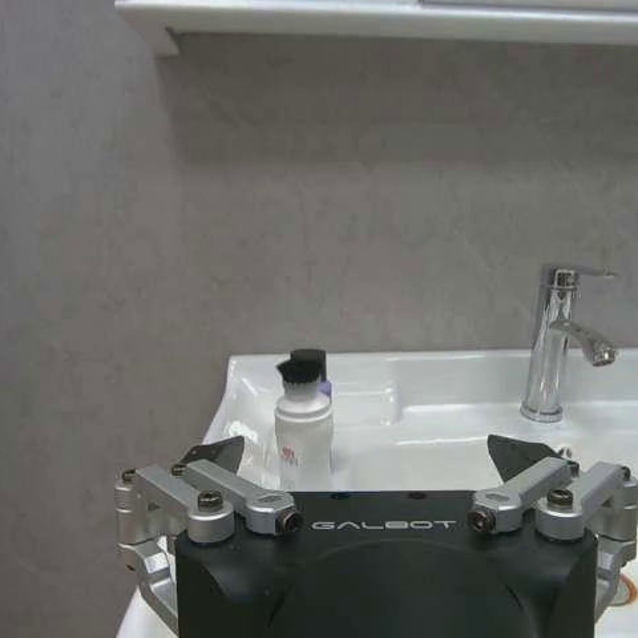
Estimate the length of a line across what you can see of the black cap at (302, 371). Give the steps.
Physical size ≈ 2.7 cm
Edge pixels: (279, 371), (319, 371)
Size in pixels = 319 - 279 = 40 px
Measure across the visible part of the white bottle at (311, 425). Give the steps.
Physical size ≈ 3.9 cm
Edge pixels: (275, 425), (332, 425)
Size in pixels = 332 - 275 = 57 px
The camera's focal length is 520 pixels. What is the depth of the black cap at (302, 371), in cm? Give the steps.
Distance from the camera = focal length · physical size / size in pixels = 520 · 2.7 / 40 = 35.1 cm
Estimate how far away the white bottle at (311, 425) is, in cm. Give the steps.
Distance from the camera = focal length · physical size / size in pixels = 520 · 3.9 / 57 = 35.6 cm
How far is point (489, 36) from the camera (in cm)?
54.8
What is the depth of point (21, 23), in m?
0.599
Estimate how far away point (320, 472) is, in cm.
37.3
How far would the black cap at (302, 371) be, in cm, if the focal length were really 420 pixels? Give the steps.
Distance from the camera = focal length · physical size / size in pixels = 420 · 2.7 / 40 = 28.4 cm
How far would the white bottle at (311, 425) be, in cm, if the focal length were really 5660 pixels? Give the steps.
Distance from the camera = focal length · physical size / size in pixels = 5660 · 3.9 / 57 = 387.3 cm
